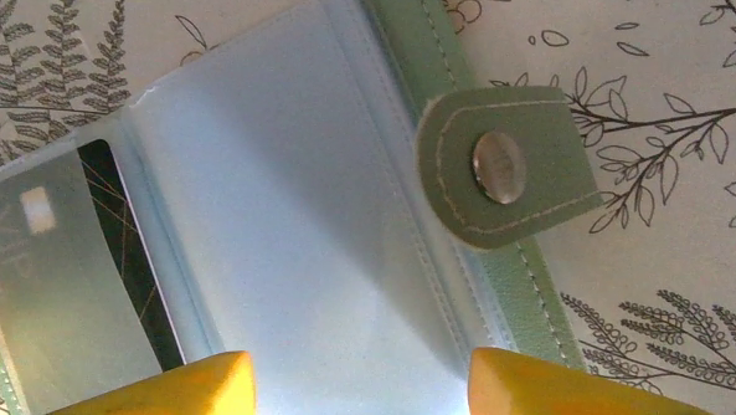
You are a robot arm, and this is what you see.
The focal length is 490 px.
<question>Would you be wrong to say the dark VIP card located at (111,200) is in neither the centre nor the left of the picture?
(A) no (B) yes</question>
<answer>(B)</answer>
<question>Placing a thin print of this photo face down on a lightbox and looking down through the paper, which side would the dark VIP card located at (111,200) appear on: right or left?
(A) left (B) right</question>
<answer>(B)</answer>
